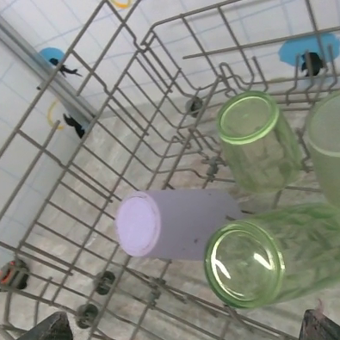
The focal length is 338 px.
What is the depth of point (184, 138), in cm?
58.4
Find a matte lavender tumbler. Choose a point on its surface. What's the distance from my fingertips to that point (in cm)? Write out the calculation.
Where the fingertips would meet: pixel (185, 330), depth ≈ 9.5 cm
Matte lavender tumbler: pixel (167, 226), depth ≈ 30.0 cm
Forward = object depth − fingertip depth = 30.0 − 9.5 = 20.5 cm
Right of the fingertips ≈ -1.1 cm
Down from the fingertips ≈ -1.8 cm
Total distance = √(forward² + right² + down²) = √(20.5² + (-1.1)² + (-1.8)²) = 20.6 cm
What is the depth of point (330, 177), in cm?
26.9
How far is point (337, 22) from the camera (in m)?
0.44
